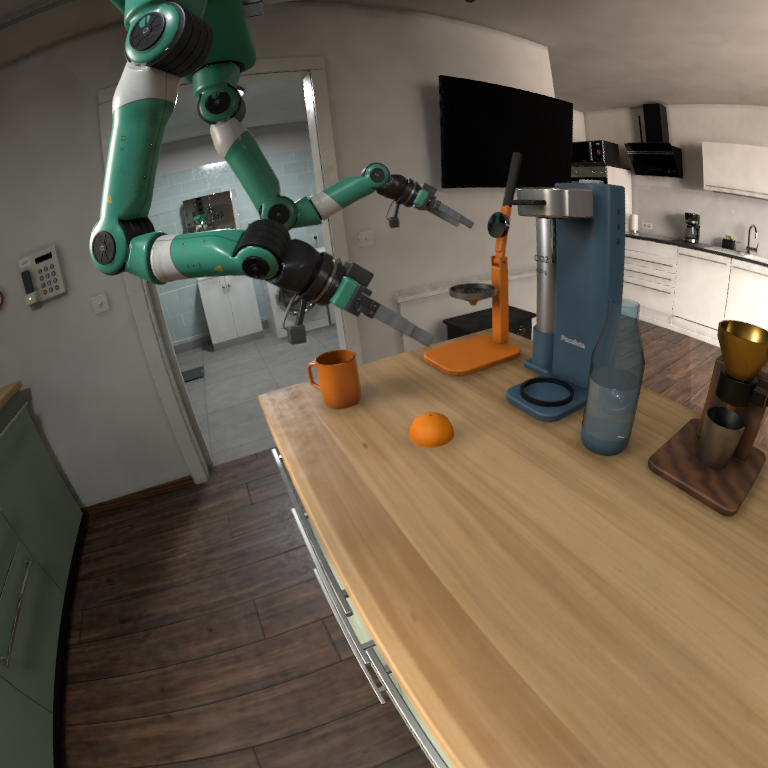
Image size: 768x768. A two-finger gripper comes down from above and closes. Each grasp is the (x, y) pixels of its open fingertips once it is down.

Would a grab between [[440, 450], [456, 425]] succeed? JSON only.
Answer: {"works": false, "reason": "slips"}

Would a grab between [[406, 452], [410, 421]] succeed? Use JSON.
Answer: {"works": false, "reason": "slips"}

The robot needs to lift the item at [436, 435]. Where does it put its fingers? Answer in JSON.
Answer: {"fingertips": [[404, 431], [457, 435]]}

